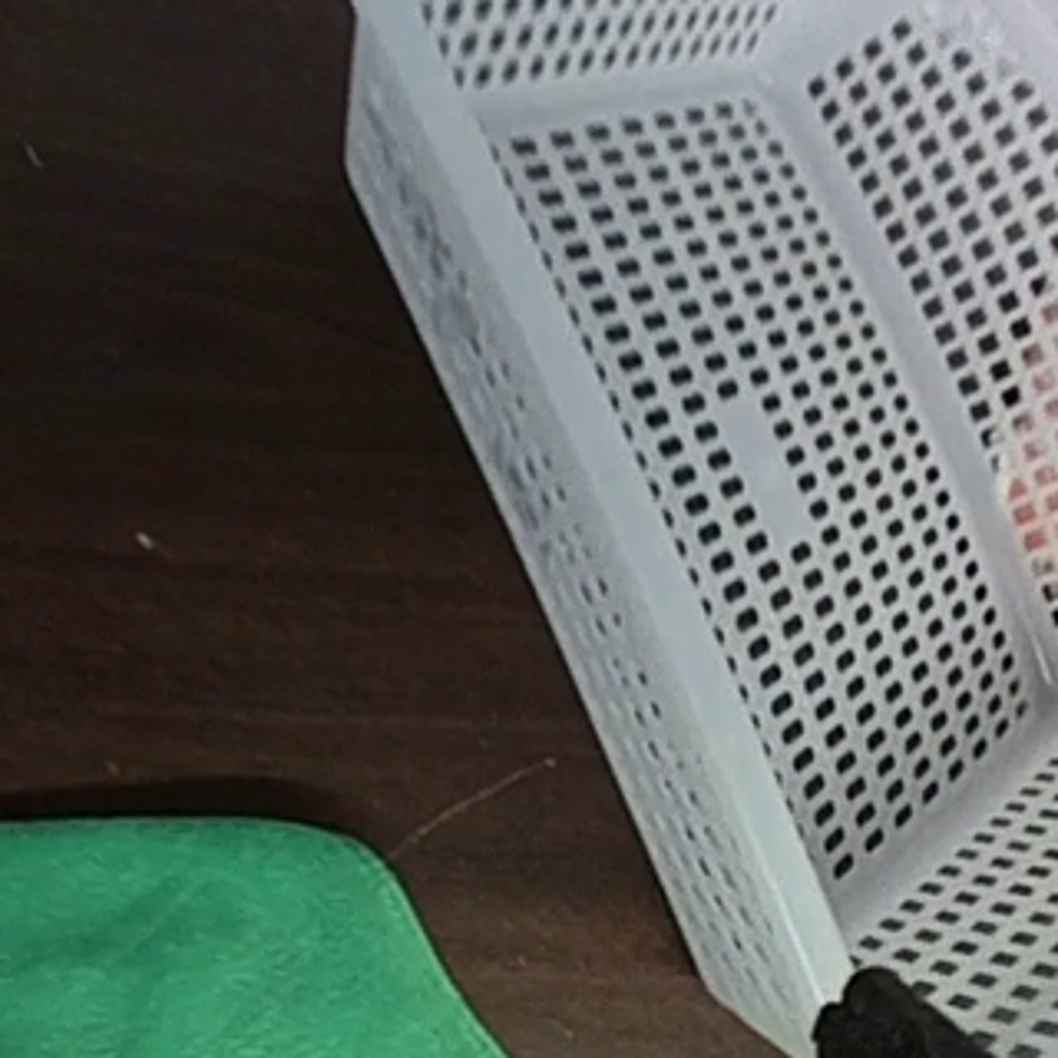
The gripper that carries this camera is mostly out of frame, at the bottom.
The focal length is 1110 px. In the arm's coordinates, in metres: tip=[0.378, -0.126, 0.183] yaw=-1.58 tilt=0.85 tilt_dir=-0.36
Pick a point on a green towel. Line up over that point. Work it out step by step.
Green towel: pixel (61, 1029)
Going straight down, the gripper lands at: (138, 933)
Gap right in the image ≈ -0.017 m
Gap up in the image ≈ -0.023 m
Image right, in the arm's axes = (cos(yaw), sin(yaw)) = (cos(-1.58), sin(-1.58)) = (-0.009, -1.000)
Image up, in the arm's axes = (-sin(yaw), cos(yaw)) = (1.000, -0.009)
Move = gap right × image right + gap up × image up = -0.017 × (-0.009, -1.000) + (-0.023) × (1.000, -0.009) = (-0.023, 0.017) m
Goal = tip + move = (0.378, -0.126) + (-0.023, 0.017) = (0.355, -0.109) m
Distance to move = √((-0.023)² + 0.017²) = 0.029 m
Lined up to begin with (within 0.02 m)? 0.029 ≥ 0.02, so no
